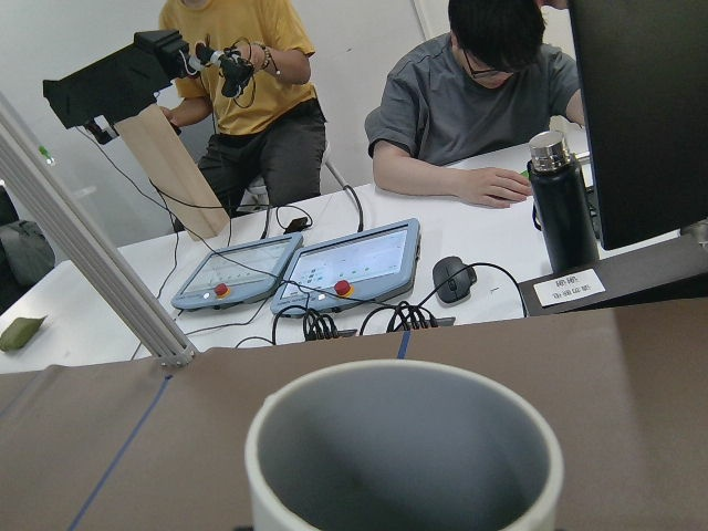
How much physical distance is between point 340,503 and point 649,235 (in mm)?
557

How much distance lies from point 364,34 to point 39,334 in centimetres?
178.4

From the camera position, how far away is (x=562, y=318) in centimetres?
59.4

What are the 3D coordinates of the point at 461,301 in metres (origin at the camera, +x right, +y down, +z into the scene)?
(0.176, 0.062, 0.845)

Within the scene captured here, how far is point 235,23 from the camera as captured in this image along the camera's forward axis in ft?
5.551

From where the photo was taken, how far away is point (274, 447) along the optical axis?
0.150 metres

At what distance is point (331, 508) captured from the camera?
6.78 inches

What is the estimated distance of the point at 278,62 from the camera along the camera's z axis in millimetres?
1619

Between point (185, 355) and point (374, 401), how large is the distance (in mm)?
710

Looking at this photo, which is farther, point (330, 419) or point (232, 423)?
point (232, 423)

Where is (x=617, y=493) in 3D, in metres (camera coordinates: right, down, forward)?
(0.218, 0.191, 0.423)

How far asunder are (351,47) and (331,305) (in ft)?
5.910

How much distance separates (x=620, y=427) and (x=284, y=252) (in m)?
0.833

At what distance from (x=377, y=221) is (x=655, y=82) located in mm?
733

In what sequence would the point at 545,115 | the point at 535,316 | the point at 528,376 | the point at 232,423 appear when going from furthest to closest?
the point at 545,115, the point at 232,423, the point at 535,316, the point at 528,376

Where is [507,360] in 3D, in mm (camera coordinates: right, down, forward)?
(172, 109, 579)

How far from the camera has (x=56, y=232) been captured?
69.5 centimetres

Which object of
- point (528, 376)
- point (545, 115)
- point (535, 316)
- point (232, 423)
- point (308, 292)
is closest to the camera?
point (528, 376)

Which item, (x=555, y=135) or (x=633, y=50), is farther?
(x=555, y=135)

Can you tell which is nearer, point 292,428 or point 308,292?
point 292,428

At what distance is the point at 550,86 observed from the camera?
3.870 ft

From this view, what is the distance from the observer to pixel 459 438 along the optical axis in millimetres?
167

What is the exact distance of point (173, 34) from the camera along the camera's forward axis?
1.219 metres
